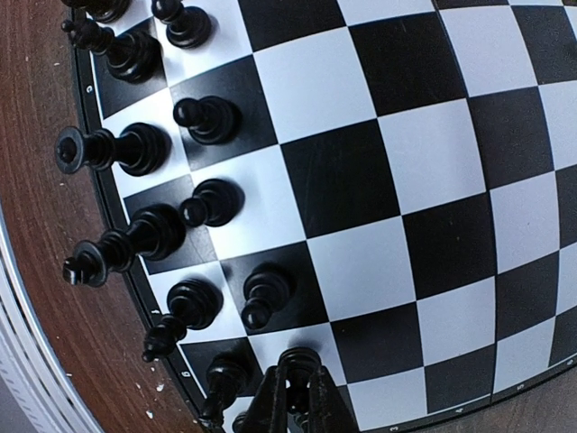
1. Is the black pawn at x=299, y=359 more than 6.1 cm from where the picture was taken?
yep
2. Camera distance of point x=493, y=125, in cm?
8.4 cm
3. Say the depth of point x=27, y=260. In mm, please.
139 mm
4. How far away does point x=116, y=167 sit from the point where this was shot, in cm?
10.2 cm
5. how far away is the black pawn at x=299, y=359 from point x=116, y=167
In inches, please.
3.8 in
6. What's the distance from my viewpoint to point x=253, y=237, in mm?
100 mm
